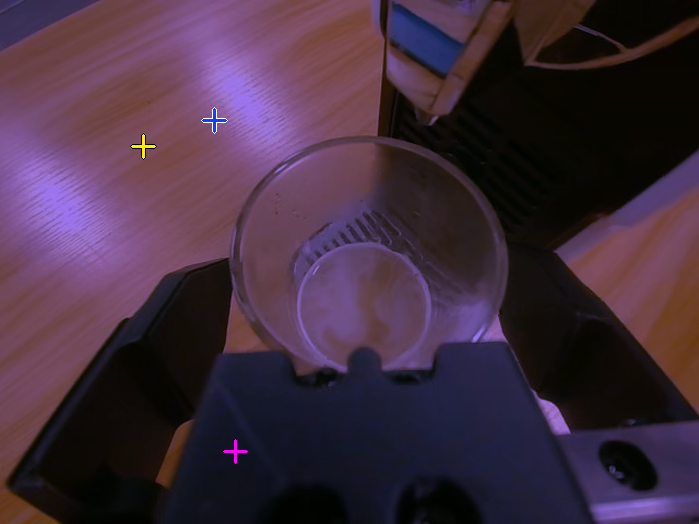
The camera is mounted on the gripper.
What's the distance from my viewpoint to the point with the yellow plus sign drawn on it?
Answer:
Approximately 22.5 cm.
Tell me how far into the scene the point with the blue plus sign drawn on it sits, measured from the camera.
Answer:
Approximately 23.4 cm.
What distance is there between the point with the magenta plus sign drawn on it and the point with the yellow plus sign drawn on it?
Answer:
Approximately 25.3 cm.
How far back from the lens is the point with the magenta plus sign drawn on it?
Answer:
Approximately 4.5 cm.
